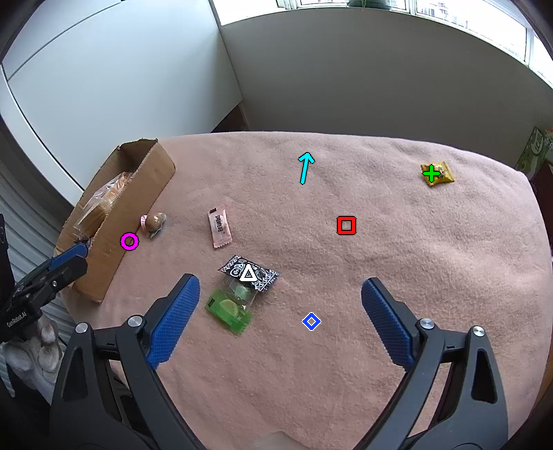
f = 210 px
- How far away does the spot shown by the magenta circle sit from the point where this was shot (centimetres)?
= 25.7
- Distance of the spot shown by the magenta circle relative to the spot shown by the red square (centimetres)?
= 29.0
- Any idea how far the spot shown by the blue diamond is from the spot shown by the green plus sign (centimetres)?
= 21.0
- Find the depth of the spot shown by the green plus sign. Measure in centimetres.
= 20.0
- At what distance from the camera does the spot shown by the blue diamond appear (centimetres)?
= 16.5
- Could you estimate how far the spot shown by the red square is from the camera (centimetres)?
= 20.3
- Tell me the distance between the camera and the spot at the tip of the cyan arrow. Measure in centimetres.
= 26.6
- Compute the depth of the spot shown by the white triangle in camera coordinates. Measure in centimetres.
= 18.7
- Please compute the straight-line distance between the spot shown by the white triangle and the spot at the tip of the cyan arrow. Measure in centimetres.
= 16.6
